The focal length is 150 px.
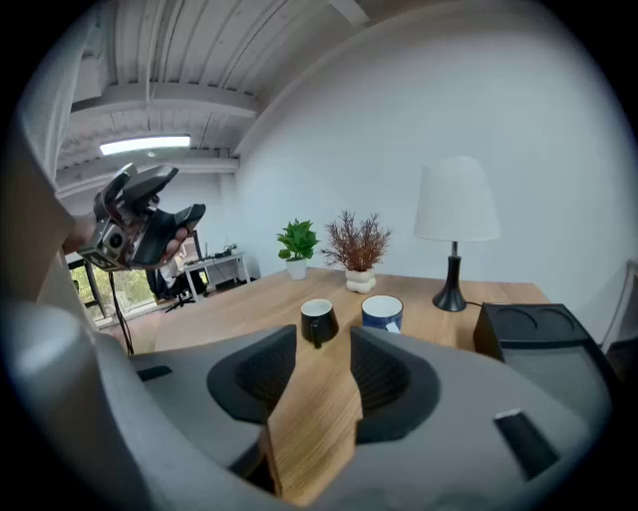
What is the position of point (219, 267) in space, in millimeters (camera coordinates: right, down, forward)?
(-2333, 336, 3119)

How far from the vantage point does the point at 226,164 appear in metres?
2.513

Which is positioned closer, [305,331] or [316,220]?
[305,331]

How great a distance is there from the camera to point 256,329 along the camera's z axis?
0.368 m

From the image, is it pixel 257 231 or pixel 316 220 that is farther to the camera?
pixel 257 231

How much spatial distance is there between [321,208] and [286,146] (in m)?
0.903

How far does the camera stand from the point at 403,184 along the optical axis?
0.793 m

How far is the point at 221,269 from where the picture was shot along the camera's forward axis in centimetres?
315.0

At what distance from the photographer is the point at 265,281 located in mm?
754

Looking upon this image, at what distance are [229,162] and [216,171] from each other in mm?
342

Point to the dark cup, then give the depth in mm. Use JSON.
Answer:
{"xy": [317, 322], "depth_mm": 280}

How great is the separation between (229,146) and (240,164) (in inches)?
32.74

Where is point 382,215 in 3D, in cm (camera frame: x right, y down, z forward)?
(41.2, -25.4, 93.4)

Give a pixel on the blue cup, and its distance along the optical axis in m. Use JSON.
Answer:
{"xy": [381, 311], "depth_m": 0.271}

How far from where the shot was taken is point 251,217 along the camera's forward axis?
243.9 cm

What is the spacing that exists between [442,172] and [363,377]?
1.212 feet

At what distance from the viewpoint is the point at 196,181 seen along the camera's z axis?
8.372 ft

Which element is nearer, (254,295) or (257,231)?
(254,295)

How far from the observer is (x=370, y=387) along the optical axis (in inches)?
3.11
